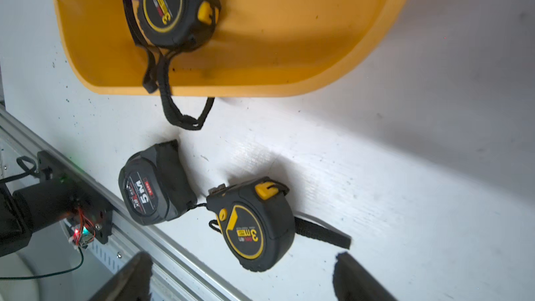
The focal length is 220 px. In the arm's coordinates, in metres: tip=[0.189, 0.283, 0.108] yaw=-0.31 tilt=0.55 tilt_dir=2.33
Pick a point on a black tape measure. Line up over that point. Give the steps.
Black tape measure: at (152, 188)
Where the gripper would land: (297, 181)
Offset right in the image ≈ -0.127 m
Offset up in the image ≈ -0.017 m
Image right, in the arm's axes = (cos(yaw), sin(yaw)) = (cos(-0.31), sin(-0.31)) = (0.952, -0.305)
Image up, in the arm's axes = (-sin(yaw), cos(yaw)) = (0.305, 0.952)
Move = offset right · image right + offset up · image up = -0.127 · (0.952, -0.305) + (-0.017) · (0.305, 0.952) = (-0.126, 0.023) m
Target = tip + move = (0.189, 0.283) + (-0.126, 0.023) = (0.063, 0.306) m
Distance to move = √((-0.126)² + 0.023²) = 0.128 m
Lined up before the move (within 0.02 m)? 0.128 ≥ 0.02, so no
